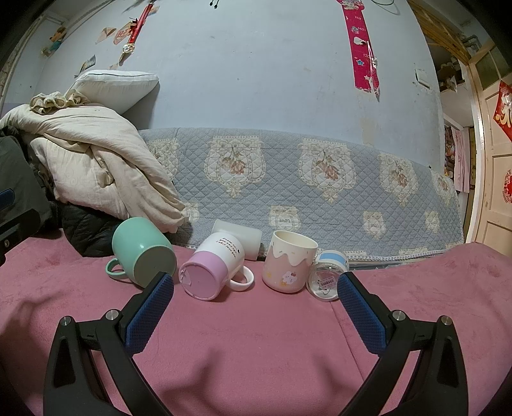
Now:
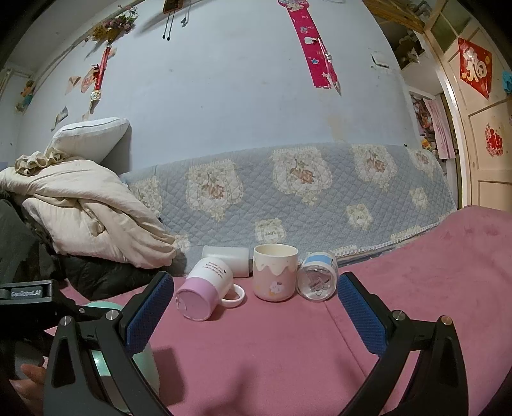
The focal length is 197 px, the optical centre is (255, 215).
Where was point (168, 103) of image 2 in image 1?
[203, 69]
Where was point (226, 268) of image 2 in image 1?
[240, 248]
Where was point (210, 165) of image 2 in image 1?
[236, 138]
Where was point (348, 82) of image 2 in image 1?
[388, 90]
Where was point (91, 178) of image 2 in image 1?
[109, 126]
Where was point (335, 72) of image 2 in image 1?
[377, 78]
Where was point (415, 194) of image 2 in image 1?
[429, 217]
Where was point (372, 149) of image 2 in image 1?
[398, 162]
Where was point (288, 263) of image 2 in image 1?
[307, 255]
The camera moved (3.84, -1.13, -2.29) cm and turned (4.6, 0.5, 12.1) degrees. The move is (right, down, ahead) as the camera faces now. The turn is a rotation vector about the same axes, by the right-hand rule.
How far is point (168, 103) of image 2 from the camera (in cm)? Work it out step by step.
Same point in image 1: (203, 69)
Lens distortion: too large to triangulate
Depth ~ 68.3 cm
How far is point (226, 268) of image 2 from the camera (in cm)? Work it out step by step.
Same point in image 1: (240, 248)
Lens distortion: small
With the camera's turn undone = (240, 248) rotated by (-4.6, -0.5, -12.1) degrees = (247, 267)
Parallax in x = 247 - 226 = 21 px
Pixels from centre = 247 - 255 = -8 px
Depth = (focal length * move right - pixels from centre * move ahead) / parallax = (197 * 3.84 - (-8) * (-2.29)) / 21 = (756.48 - 18.32) / 21 = 738.16 / 21 = 35.2 cm
